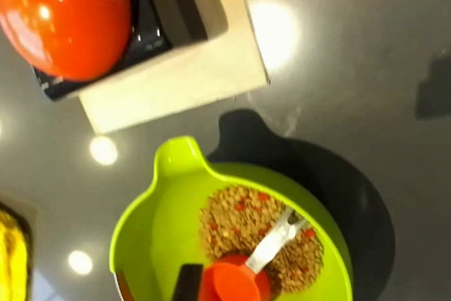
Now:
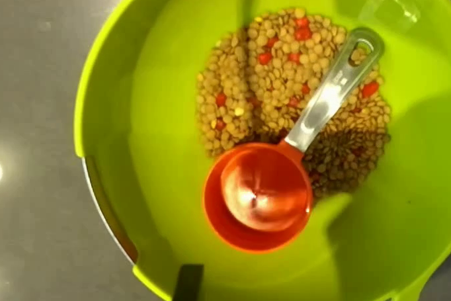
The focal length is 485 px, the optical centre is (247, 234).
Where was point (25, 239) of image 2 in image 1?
[94, 288]
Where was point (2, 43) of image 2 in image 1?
[86, 174]
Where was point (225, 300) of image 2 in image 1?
out of view
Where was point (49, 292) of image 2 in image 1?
out of view
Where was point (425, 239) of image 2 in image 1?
out of view
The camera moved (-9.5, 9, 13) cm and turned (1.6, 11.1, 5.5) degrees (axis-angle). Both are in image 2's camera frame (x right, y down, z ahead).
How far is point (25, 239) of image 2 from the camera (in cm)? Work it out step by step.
In image 1: (94, 288)
Lens distortion: small
With the camera's turn undone = (94, 288) rotated by (-1.6, -11.1, -5.5) degrees = (-11, 328)
Shift in y = 328 − 239 = 89 px
Pixels from centre = 328 − 234 = 94 px
Depth = (focal length × move down − pixels from centre × move ahead) ÷ shift = (485 × 9 − 94 × 13) ÷ 89 = (4365 − 1222) ÷ 89 = 3143 ÷ 89 = 35.3 cm
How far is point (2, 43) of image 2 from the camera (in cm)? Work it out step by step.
In image 1: (86, 174)
Lens distortion: small
With the camera's turn undone = (86, 174) rotated by (-1.6, -11.1, -5.5) degrees = (-31, 205)
Shift in y = 205 − 43 = 162 px
Pixels from centre = 205 − 234 = -29 px
Depth = (focal length × move down − pixels from centre × move ahead) ÷ shift = (485 × 9 − (-29) × 13) ÷ 162 = (4365 − (-377)) ÷ 162 = 4742 ÷ 162 = 29.3 cm
